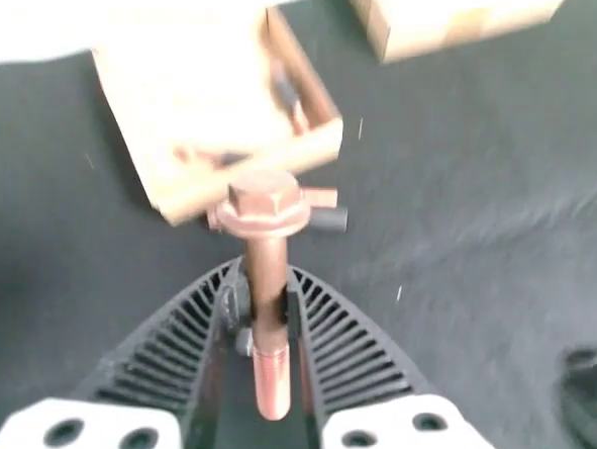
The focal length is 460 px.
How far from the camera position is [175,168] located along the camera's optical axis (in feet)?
1.199

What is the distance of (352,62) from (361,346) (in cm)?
35.0

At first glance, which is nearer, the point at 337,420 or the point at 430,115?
the point at 337,420

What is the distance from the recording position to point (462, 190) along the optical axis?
36.9 cm

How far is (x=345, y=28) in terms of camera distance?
0.410 meters

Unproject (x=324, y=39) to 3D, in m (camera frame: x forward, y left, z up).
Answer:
(0.407, -0.024, 0.165)

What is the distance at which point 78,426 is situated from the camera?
7.4 centimetres

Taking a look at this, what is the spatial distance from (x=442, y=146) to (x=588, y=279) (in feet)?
0.496

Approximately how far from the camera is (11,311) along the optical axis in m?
0.341

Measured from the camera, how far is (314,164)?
37.0 centimetres

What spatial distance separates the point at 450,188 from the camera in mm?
369

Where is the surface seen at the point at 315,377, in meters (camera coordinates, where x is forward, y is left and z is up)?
(0.088, -0.003, -0.029)

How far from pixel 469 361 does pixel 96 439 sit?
12.40 inches

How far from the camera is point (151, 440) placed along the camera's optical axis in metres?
0.073

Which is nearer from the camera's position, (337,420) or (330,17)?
(337,420)

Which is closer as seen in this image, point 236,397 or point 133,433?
point 133,433

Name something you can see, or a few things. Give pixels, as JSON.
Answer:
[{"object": "bolt", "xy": [269, 330]}]

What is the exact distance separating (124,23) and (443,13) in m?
0.270
